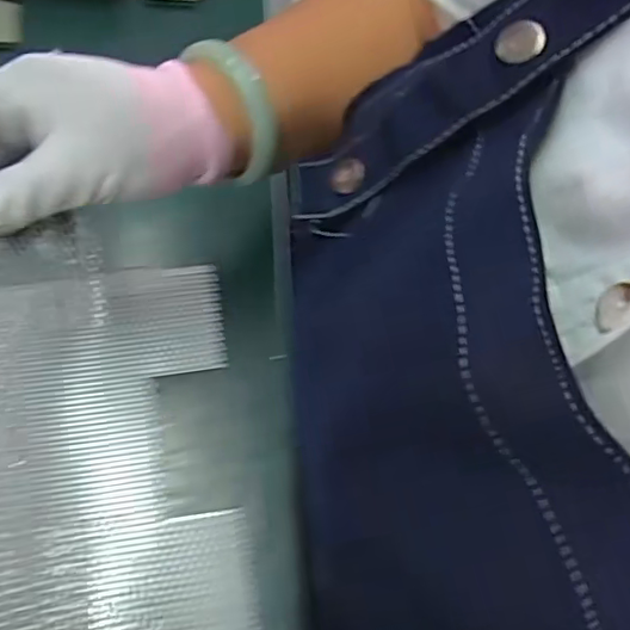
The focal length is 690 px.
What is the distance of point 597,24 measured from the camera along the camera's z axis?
187 mm

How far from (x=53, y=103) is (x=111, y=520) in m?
0.206

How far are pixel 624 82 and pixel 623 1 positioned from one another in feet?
0.074

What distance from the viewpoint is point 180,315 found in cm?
39.4

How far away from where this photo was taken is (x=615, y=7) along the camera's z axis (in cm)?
18.4

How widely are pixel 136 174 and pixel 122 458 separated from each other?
162 millimetres

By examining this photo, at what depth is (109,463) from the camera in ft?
1.189

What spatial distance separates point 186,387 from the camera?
385mm

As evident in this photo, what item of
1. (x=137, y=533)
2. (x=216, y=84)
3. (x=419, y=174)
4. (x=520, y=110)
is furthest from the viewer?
(x=137, y=533)

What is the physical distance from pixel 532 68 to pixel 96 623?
0.300 m

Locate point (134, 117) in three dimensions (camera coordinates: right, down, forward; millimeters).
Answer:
(-75, -83, 272)

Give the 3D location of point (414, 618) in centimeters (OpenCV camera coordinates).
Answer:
(2.9, 9.0, 22.2)

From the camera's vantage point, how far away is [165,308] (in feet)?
1.290

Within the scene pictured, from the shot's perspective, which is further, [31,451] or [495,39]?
[31,451]

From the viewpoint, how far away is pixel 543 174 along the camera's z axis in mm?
192

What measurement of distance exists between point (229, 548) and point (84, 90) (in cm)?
23.0

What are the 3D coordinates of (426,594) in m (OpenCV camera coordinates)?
(0.032, 0.082, 0.218)

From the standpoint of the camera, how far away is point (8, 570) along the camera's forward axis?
33.0cm

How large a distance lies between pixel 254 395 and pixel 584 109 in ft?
0.806

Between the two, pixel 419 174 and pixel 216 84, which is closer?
pixel 419 174

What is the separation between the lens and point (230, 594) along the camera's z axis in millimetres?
346

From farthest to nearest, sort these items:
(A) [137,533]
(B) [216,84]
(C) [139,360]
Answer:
1. (C) [139,360]
2. (A) [137,533]
3. (B) [216,84]
